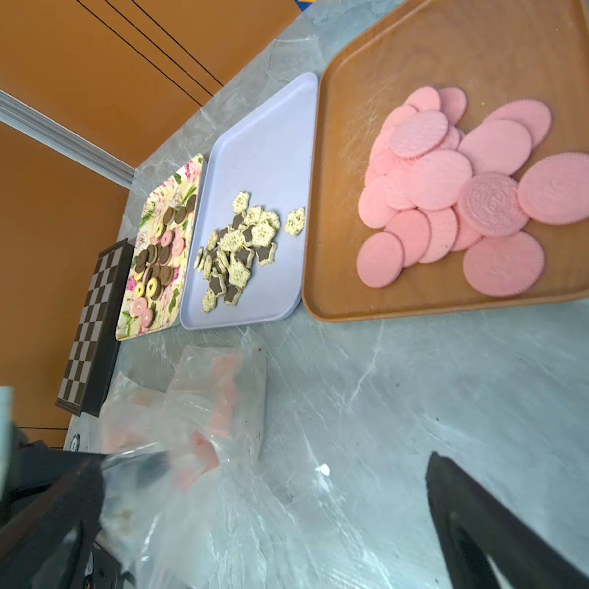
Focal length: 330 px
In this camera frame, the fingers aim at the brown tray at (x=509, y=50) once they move up.
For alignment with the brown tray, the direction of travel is right.
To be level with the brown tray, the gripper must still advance 0.244 m.
